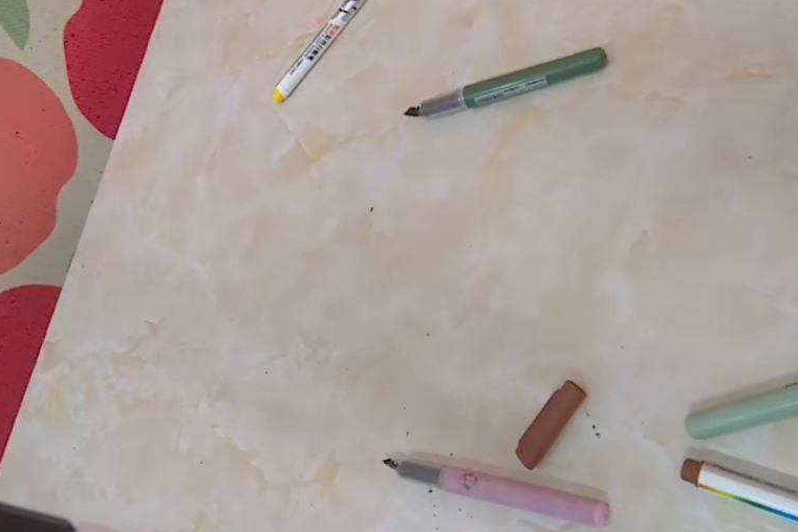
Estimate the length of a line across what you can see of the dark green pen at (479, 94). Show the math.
Real span ~ 11.9 cm
Endpoints: (408, 116), (607, 57)
Apparent span = sqrt((607 - 408)**2 + (116 - 57)**2) = 208 px
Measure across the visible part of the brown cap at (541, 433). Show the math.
Real span ~ 4.3 cm
Endpoints: (521, 463), (577, 383)
Apparent span = sqrt((577 - 521)**2 + (463 - 383)**2) = 98 px
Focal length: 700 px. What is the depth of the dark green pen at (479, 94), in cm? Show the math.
Depth = focal length * real span / apparent span = 700 * 11.9 / 208 = 40.0 cm
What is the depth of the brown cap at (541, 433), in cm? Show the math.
Depth = focal length * real span / apparent span = 700 * 4.3 / 98 = 30.7 cm
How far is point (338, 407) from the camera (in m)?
0.415
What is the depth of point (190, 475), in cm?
47.8
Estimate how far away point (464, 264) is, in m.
0.385
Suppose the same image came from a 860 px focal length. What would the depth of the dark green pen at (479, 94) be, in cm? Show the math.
Depth = focal length * real span / apparent span = 860 * 11.9 / 208 = 49.2 cm
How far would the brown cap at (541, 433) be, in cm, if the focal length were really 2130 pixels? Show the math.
Depth = focal length * real span / apparent span = 2130 * 4.3 / 98 = 93.5 cm
